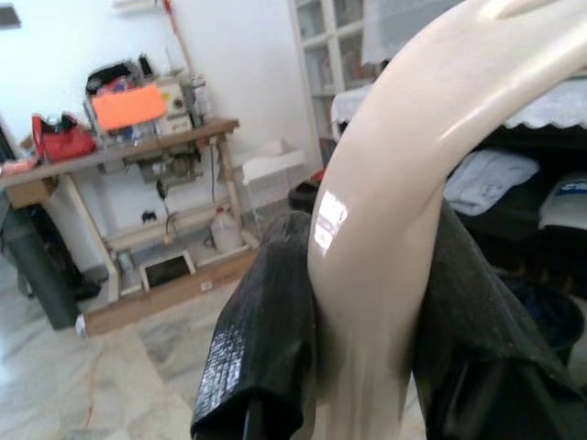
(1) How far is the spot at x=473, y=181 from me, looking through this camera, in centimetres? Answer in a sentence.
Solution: I'd say 95.7cm.
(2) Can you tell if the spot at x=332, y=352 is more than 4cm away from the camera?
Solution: Yes
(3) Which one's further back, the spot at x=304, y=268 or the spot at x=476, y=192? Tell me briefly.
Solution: the spot at x=476, y=192
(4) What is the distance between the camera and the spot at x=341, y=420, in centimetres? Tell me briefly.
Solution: 7.4cm from the camera.
